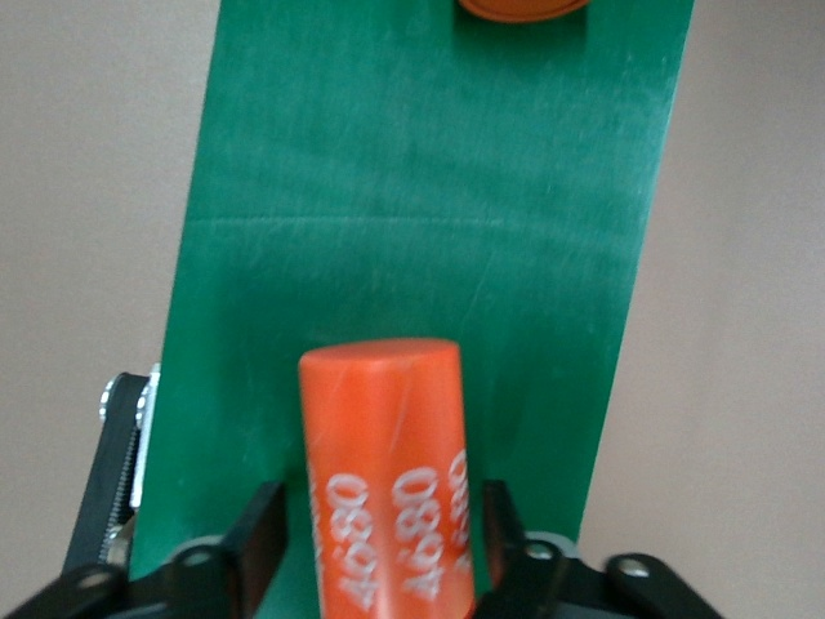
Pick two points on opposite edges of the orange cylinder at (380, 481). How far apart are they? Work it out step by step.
True span ~ 4.1 cm
Edges: (310, 486), (467, 476)
Apparent span = sqrt((467 - 310)**2 + (486 - 476)**2) = 157 px
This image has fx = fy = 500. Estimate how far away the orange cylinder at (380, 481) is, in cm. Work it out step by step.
Depth = focal length * true span / apparent span = 500 * 4.1 / 157 = 13.1 cm
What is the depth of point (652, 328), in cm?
25.4
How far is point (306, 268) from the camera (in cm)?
15.7
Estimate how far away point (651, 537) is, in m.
0.263
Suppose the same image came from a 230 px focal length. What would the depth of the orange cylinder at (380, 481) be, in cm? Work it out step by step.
Depth = focal length * true span / apparent span = 230 * 4.1 / 157 = 6.0 cm
